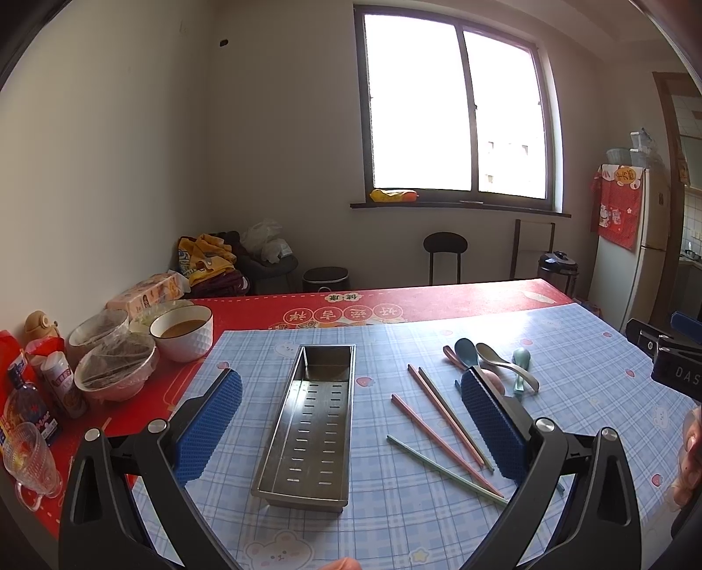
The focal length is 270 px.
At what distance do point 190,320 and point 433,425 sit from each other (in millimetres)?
536

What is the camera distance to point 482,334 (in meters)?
0.52

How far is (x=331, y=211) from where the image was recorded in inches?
54.19

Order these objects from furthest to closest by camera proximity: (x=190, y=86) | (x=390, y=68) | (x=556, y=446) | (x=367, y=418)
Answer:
(x=390, y=68)
(x=190, y=86)
(x=367, y=418)
(x=556, y=446)

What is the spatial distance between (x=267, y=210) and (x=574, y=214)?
6.799 ft

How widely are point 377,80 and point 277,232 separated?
1.09m

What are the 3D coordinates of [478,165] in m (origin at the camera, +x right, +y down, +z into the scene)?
(0.815, -0.794, 1.421)

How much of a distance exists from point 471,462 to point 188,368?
503 mm

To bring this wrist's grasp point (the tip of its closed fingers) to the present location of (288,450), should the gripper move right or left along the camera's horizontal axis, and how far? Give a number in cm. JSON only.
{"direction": "left", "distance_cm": 7.7}

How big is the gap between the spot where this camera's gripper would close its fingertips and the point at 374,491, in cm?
21.5

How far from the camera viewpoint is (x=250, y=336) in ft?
1.84

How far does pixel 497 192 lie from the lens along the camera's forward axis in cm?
149.1

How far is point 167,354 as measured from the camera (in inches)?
17.35

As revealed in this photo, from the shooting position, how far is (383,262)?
147.5cm

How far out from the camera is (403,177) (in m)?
1.46

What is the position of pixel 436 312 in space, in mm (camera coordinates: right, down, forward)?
(212, 50, 628)

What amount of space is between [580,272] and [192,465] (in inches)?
93.08

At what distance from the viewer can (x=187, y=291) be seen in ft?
2.69

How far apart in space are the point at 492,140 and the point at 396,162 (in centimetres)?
69.9

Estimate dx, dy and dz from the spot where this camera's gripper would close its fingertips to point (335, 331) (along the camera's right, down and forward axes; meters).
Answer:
(-0.029, 0.050, 0.444)

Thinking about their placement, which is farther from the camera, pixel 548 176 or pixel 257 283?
pixel 548 176

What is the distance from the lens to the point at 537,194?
1.50 meters

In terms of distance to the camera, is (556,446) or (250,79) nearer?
(556,446)

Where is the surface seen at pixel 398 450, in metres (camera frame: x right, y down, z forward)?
(0.061, 0.196, 0.289)

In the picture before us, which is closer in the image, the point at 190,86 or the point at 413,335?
the point at 413,335

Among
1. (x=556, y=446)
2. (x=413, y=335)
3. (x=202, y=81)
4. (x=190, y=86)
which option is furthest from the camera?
(x=202, y=81)

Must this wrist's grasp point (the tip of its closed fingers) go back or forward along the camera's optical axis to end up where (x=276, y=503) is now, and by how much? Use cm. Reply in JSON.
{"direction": "forward", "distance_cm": 8.3}
